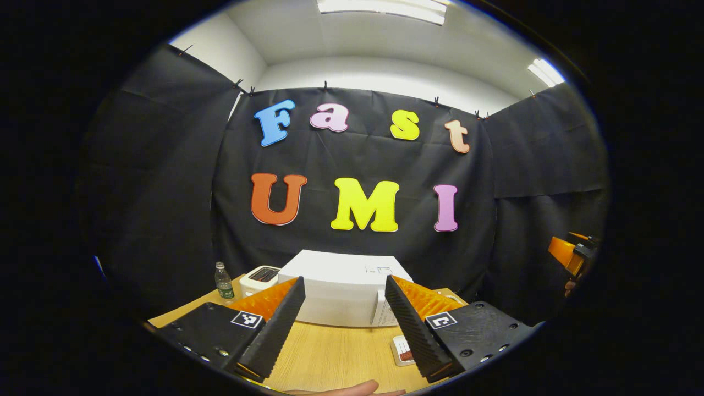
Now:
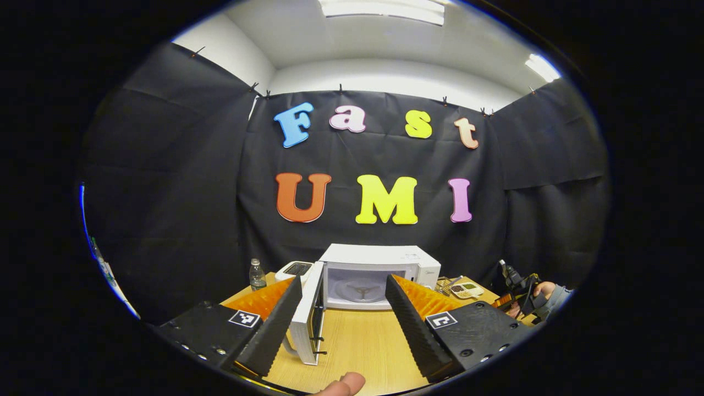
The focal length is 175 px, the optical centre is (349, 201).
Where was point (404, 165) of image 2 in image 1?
[386, 169]
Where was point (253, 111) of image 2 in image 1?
[235, 108]
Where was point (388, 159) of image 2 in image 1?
[369, 161]
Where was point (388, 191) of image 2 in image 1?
[367, 196]
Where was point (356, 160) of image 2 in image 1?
[335, 162]
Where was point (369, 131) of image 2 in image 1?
[351, 130]
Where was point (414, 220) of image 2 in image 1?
[394, 227]
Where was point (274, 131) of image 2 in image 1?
[254, 129]
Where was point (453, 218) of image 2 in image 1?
[437, 226]
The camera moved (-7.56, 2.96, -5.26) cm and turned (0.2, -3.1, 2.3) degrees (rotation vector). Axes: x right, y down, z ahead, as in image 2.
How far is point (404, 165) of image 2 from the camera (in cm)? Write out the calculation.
In image 1: (386, 169)
Lens distortion: small
Without the rotation = (386, 169) rotated by (-0.2, 3.1, -2.3) degrees = (395, 168)
Disparity in x = 395 - 404 = -9 px, too small to triangulate
Estimated depth: about 94.6 cm
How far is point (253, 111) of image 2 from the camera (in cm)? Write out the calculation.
In image 1: (235, 108)
Lens distortion: too large to triangulate
Estimated depth: about 92.3 cm
